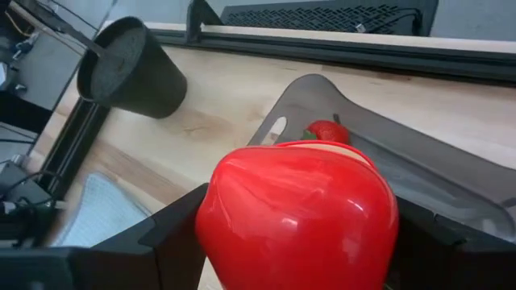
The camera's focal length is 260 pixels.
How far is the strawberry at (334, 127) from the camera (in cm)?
25.3
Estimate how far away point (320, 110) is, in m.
0.248
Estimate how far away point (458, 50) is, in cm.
23.4
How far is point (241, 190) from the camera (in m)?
0.073
